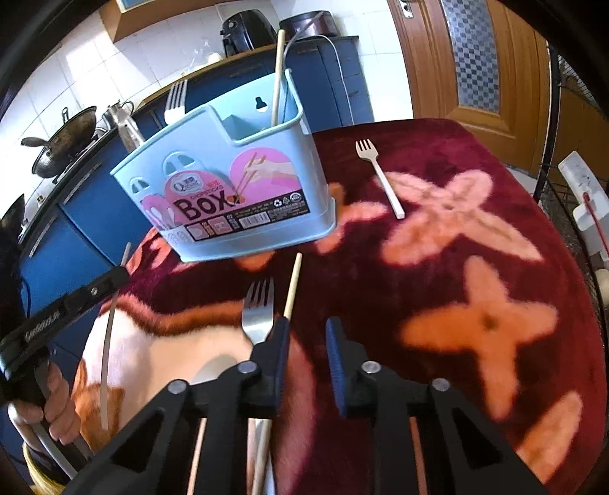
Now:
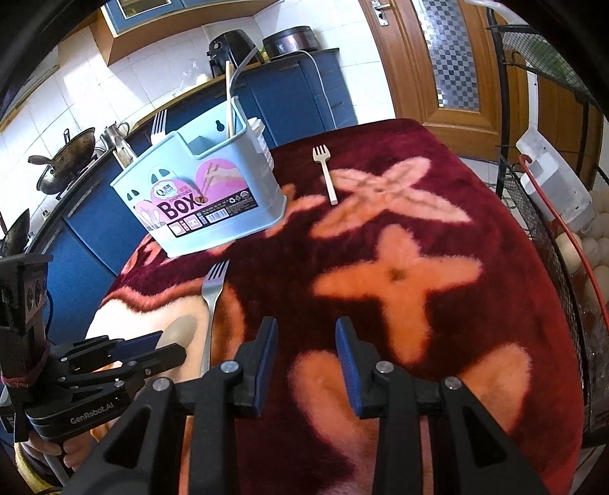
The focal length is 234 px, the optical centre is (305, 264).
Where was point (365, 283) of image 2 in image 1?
[461, 331]
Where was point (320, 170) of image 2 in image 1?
[371, 170]
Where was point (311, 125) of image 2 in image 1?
[326, 112]
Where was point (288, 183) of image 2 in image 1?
[333, 181]
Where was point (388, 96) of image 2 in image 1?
[407, 89]
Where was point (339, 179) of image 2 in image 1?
[397, 185]
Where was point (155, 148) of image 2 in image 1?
[175, 127]
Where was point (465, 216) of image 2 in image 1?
[537, 253]
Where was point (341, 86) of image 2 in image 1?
[359, 75]
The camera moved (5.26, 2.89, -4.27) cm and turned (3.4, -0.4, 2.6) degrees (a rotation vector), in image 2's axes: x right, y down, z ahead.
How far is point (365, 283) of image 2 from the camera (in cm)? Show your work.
In image 1: (461, 331)
Lens distortion: too large to triangulate
Depth by eye: about 14.9 cm
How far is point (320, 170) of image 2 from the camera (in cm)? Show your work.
In image 1: (371, 170)
Lens distortion: too large to triangulate
Depth by eye: about 29.8 cm
